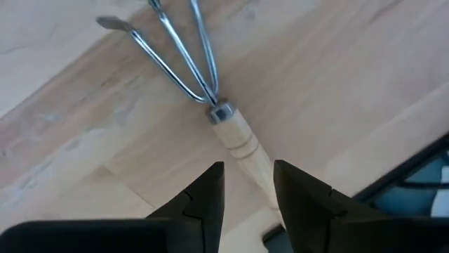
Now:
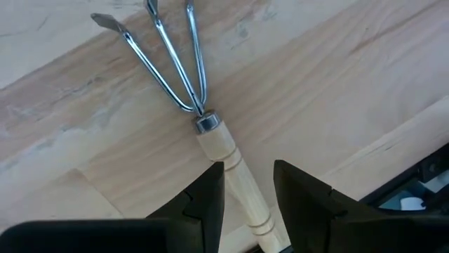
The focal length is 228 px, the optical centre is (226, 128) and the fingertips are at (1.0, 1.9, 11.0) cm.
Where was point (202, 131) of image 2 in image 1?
[217, 121]
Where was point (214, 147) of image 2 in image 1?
[230, 136]
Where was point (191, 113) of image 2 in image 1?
[204, 104]
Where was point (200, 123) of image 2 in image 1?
[214, 113]
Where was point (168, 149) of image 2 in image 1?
[186, 140]
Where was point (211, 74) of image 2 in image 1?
[221, 61]
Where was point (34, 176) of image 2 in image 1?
[67, 174]
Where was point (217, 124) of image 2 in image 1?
[232, 112]
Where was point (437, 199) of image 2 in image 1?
out of view
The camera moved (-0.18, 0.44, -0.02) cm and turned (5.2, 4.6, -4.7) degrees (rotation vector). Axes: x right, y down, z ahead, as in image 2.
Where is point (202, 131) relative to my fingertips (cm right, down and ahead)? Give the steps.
Same point in image 1: (217, 121)
Lens distortion: small
With the camera's turn undone = (217, 121) rotated by (-5.2, -4.6, 4.7) degrees = (198, 140)
Parallax in y = 140 - 131 = 9 px, too small to triangulate
Estimated depth ≈ 11.4 cm
Right of the camera = (x - centre x) × depth / focal length = (202 - 226) × 11.4 / 228 = -1.2 cm
Down from the camera = (y - centre y) × depth / focal length = (131 - 128) × 11.4 / 228 = 0.2 cm
From the fingertips = (right, down, depth) - fingertips = (-1.2, 0.2, 11.4) - (1.0, 1.9, 11.0) = (-2.2, -1.7, 0.4) cm
Between the fingers? maybe
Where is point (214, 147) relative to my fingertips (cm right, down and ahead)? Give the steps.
Same point in image 1: (230, 136)
Lens distortion: small
With the camera's turn undone = (230, 136) rotated by (-5.2, -4.6, 4.7) degrees = (210, 156)
Parallax in y = 156 - 147 = 9 px, too small to triangulate
Estimated depth ≈ 11.6 cm
Right of the camera = (x - centre x) × depth / focal length = (214 - 226) × 11.6 / 228 = -0.6 cm
Down from the camera = (y - centre y) × depth / focal length = (147 - 128) × 11.6 / 228 = 1.0 cm
From the fingertips = (right, down, depth) - fingertips = (-0.6, 1.0, 11.6) - (1.0, 1.9, 11.0) = (-1.6, -0.9, 0.6) cm
Between the fingers? maybe
